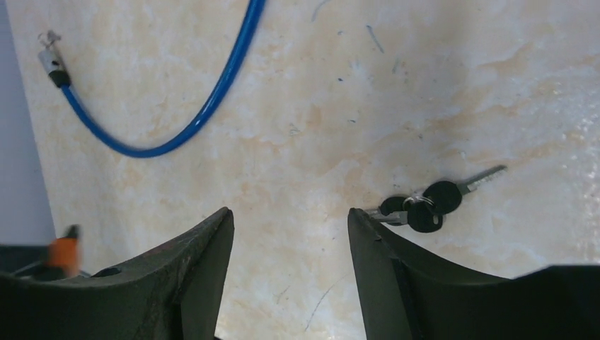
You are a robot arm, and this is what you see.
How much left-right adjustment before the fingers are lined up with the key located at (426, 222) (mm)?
93 mm to the right.
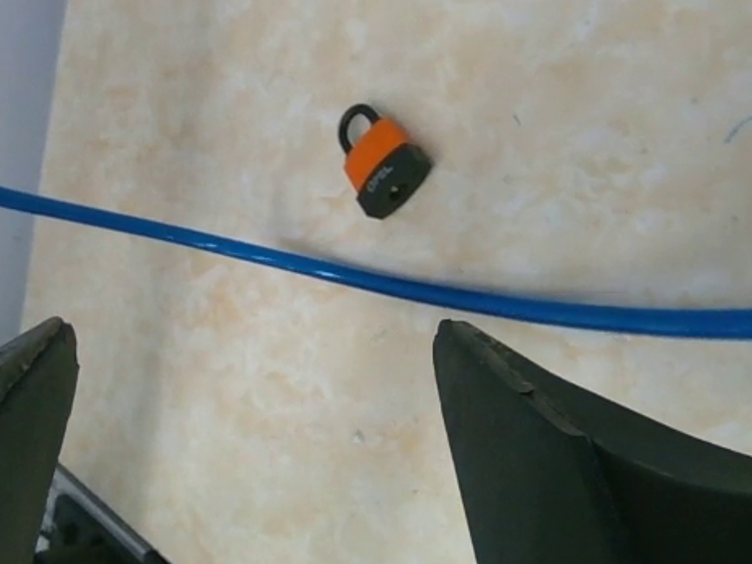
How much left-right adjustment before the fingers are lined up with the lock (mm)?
67 mm to the right.
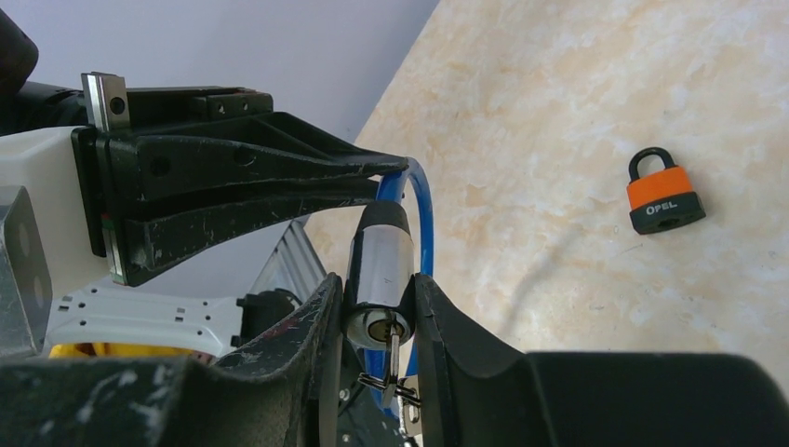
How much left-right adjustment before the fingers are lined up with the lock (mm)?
207 mm to the right.
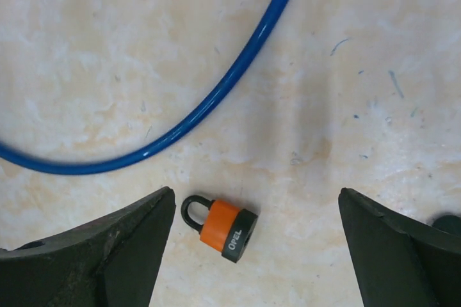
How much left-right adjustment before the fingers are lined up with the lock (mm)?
32 mm to the left.
